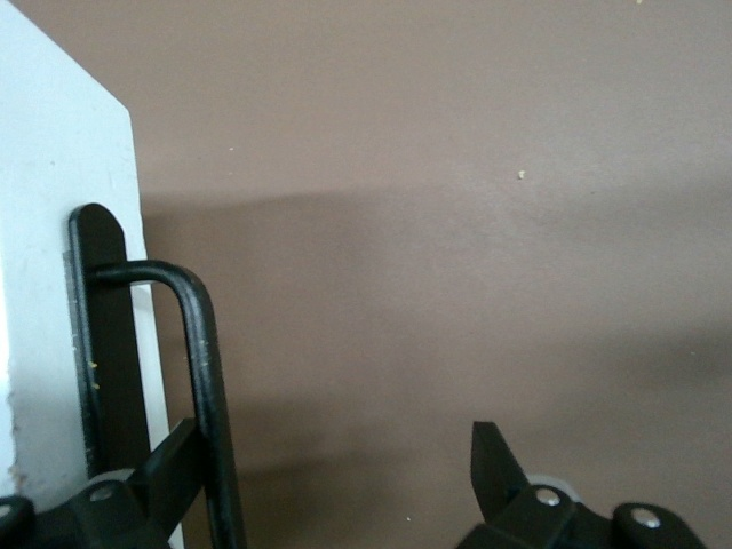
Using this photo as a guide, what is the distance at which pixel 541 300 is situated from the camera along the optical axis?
0.958 ft

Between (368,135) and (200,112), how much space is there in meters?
0.116

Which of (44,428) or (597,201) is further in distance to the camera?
(597,201)

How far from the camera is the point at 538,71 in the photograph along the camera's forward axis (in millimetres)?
304

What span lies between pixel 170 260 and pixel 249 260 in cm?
5.2

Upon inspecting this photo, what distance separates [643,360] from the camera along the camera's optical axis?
289 millimetres

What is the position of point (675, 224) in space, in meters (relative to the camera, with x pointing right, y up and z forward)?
(0.206, 0.037, 0.296)

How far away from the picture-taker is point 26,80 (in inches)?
5.49

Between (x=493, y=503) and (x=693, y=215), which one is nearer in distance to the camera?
(x=493, y=503)

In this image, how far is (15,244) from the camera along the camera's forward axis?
0.127m

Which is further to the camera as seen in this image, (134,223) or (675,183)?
(675,183)

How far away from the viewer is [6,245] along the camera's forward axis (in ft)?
0.407

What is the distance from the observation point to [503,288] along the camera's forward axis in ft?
0.959

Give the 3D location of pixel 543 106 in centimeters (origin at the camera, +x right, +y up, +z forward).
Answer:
(12.0, 11.8, 30.3)

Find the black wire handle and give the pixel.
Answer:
(205, 365)

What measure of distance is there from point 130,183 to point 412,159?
17.9cm

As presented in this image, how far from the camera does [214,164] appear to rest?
0.980ft

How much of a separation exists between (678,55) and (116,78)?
39.0 cm
